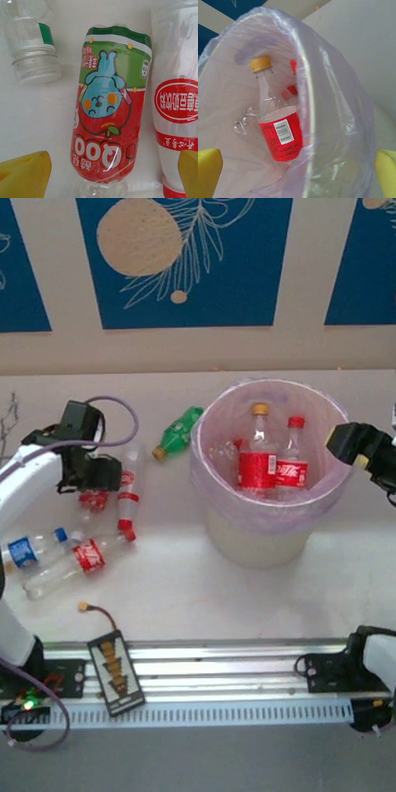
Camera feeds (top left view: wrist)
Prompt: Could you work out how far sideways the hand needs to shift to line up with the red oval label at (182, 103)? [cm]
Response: 5.5 cm to the right

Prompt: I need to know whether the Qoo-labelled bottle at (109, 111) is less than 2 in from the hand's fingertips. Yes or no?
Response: yes

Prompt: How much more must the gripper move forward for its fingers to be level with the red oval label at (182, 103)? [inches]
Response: approx. 1.8 in

